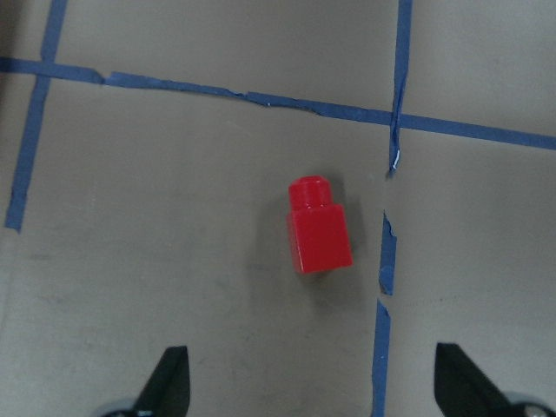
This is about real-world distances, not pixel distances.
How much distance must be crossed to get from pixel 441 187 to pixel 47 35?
0.283 metres

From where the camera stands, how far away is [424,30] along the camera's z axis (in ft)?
0.955

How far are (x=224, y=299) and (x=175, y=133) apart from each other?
4.42 inches

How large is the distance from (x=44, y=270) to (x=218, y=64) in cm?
17.2

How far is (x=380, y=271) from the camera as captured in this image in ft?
0.881

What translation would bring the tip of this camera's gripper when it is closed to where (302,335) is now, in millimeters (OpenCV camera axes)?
(3, 24, 99)

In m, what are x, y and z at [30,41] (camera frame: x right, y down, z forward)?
(-0.163, -0.109, 0.262)

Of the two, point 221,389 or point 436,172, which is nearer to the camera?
point 221,389

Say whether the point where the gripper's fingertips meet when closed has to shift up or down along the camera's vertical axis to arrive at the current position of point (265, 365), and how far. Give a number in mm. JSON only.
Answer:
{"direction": "down", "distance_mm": 41}

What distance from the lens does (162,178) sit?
0.261 meters

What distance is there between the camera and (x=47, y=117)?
25.8 cm

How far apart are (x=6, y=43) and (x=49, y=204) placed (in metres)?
0.110

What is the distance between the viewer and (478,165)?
0.930ft

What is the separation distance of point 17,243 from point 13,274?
1.9cm

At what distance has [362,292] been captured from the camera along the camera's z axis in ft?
0.873

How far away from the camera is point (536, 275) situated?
0.279 meters

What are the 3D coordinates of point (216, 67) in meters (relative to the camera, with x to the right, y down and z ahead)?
(-0.042, -0.095, 0.272)

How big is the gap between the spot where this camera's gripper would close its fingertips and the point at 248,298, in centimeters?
10.3

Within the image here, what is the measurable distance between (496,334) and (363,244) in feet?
0.357

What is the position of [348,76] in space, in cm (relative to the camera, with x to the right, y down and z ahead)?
(4.8, -9.2, 28.1)

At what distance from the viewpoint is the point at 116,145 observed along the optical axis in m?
0.260

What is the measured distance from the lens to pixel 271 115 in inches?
10.73

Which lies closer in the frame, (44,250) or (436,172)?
(44,250)

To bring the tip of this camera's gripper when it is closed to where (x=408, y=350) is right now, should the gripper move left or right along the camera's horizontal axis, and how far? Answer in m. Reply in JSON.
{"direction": "right", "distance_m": 0.073}
